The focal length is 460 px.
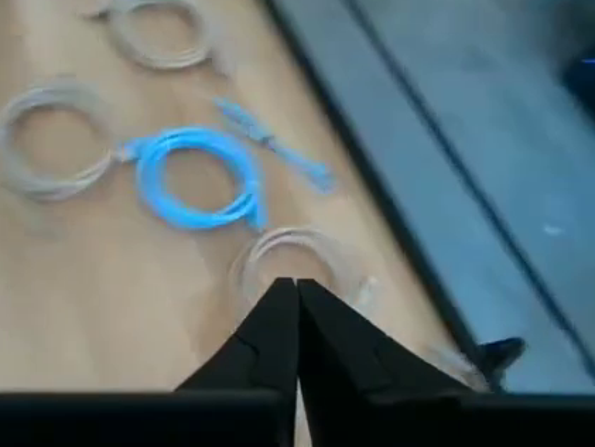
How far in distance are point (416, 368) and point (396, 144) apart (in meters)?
1.93

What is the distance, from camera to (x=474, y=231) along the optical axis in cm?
189.5

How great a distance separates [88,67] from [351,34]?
179.3 centimetres

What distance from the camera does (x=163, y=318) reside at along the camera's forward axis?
44.4cm

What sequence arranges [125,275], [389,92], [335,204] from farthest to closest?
[389,92] > [335,204] > [125,275]

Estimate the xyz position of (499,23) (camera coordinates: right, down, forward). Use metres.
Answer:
(1.118, -1.114, 2.645)

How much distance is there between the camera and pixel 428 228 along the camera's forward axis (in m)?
1.80

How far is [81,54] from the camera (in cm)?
52.7

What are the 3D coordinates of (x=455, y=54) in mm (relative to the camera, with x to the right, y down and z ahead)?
(784, -844, 2358)

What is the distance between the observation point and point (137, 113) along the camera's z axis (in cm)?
52.6

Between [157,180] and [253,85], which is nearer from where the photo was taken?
[157,180]

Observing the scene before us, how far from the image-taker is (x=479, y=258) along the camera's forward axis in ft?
6.05

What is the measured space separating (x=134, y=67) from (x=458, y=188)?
65.00 inches

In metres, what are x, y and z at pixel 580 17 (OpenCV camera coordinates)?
(1.676, -1.226, 2.871)

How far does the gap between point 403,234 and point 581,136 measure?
2337 mm

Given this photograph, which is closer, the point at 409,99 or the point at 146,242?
the point at 146,242

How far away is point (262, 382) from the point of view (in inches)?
2.38

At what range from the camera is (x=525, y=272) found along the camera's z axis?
1918 millimetres

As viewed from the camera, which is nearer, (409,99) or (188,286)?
(188,286)

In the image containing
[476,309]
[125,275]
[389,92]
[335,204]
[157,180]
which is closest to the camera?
[125,275]

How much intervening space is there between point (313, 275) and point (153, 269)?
0.18m

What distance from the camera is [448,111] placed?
84.63 inches

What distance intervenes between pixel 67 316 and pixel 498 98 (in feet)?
7.80
